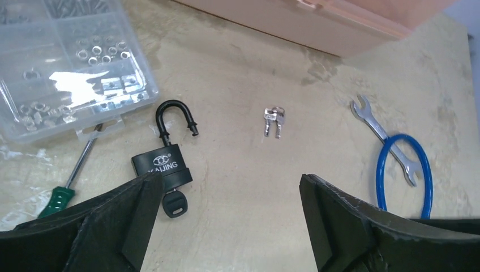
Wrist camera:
[INFO] fingers to the wrench located at (362, 111) forward along the tool axis: 25 centimetres.
[INFO] the black padlock located at (162, 161) L-R distance from jaws: Left 8 centimetres.
[INFO] forward gap from the gripper tips along the approach axis to the black padlock located at (162, 161): 8 centimetres.
[INFO] the key located at (269, 115) vs the green screwdriver located at (62, 192) gripper proximity: The green screwdriver.
[INFO] the wrench located at (362, 111) left-right relation to gripper: Right.
